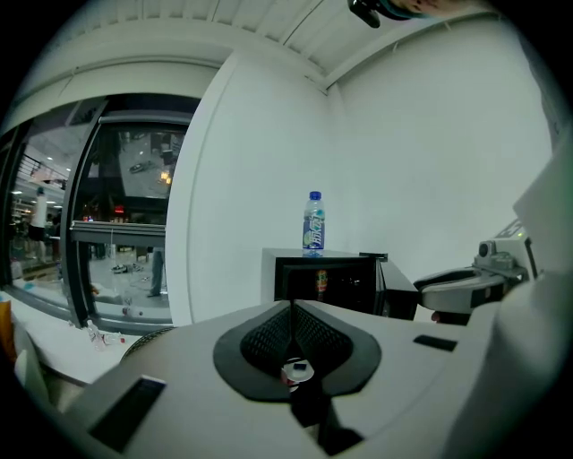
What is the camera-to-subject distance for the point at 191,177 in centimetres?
50.9

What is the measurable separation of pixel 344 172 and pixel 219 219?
929 millimetres

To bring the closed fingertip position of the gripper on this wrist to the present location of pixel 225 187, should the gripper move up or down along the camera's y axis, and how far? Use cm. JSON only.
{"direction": "up", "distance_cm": 25.9}

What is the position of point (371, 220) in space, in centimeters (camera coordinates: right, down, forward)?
(53.7, -6.7, 80.0)

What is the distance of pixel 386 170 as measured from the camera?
0.716 m

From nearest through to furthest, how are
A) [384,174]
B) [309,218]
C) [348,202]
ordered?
[309,218] < [384,174] < [348,202]

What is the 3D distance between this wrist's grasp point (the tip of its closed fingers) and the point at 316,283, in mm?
492

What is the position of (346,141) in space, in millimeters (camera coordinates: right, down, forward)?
(479, -735, 943)

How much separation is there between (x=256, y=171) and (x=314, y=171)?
41.6 centimetres

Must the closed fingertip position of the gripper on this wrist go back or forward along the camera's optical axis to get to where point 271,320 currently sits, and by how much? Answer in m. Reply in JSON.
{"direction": "back", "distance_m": 0.025}

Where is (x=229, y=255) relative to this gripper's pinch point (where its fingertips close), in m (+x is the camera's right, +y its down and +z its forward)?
(-0.286, 0.063, 0.492)

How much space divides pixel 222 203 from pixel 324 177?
70.6 centimetres

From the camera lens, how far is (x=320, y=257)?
376mm

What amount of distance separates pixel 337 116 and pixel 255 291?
5.058ft

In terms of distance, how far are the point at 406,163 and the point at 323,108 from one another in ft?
3.048

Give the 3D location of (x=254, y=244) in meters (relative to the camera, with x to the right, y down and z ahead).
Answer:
(-0.170, 0.070, 0.662)

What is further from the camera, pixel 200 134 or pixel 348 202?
pixel 348 202

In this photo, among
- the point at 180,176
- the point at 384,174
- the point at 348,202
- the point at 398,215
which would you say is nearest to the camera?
the point at 180,176

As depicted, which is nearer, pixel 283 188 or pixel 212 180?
pixel 212 180

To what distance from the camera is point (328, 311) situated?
8.6cm

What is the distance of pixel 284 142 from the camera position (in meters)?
0.772

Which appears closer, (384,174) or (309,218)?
(309,218)

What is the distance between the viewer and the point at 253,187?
0.671 metres

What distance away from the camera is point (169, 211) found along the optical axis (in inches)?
18.20

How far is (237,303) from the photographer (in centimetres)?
60.1

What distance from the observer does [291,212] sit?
2.539 feet

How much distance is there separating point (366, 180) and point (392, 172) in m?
0.183
